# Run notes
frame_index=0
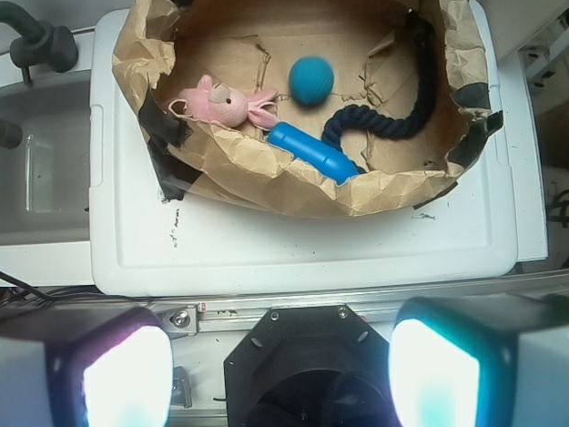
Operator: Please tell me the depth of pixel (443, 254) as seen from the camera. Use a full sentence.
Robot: The estimated depth of pixel (443, 254) from the camera is 29.0 cm.
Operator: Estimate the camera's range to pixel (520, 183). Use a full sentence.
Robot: The z-distance from the camera to pixel (520, 183) is 30.0 cm.
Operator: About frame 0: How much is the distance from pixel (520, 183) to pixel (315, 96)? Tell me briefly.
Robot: Straight-line distance, pixel (520, 183) to pixel (315, 96): 22.8 cm.
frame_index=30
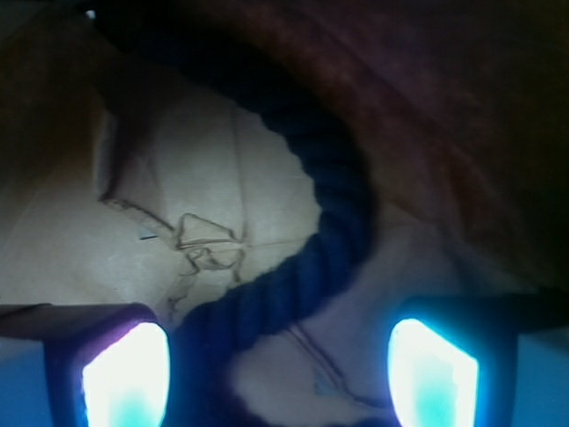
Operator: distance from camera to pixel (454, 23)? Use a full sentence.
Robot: In camera coordinates, pixel (454, 23) has a depth of 9.7 cm.
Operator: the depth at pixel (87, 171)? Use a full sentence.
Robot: Pixel (87, 171) sits 10.8 cm from the camera.
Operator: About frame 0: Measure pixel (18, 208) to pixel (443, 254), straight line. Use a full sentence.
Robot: The vector from pixel (18, 208) to pixel (443, 254) has a length of 43.3 cm.
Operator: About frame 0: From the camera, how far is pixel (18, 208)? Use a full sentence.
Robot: The distance from the camera to pixel (18, 208) comes out to 28.4 cm.
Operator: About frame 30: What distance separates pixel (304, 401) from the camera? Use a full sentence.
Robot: The depth of pixel (304, 401) is 9.5 cm.
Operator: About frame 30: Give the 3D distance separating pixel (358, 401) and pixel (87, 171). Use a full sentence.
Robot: Pixel (358, 401) and pixel (87, 171) are 12.5 cm apart.
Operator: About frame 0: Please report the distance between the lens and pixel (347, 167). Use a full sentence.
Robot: From the lens, pixel (347, 167) is about 26.3 cm away.
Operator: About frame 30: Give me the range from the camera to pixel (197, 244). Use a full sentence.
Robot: Relative to the camera, pixel (197, 244) sits at a depth of 10.3 cm.
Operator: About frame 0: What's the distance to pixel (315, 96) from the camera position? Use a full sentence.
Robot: From where the picture was taken, pixel (315, 96) is about 28.4 cm away.
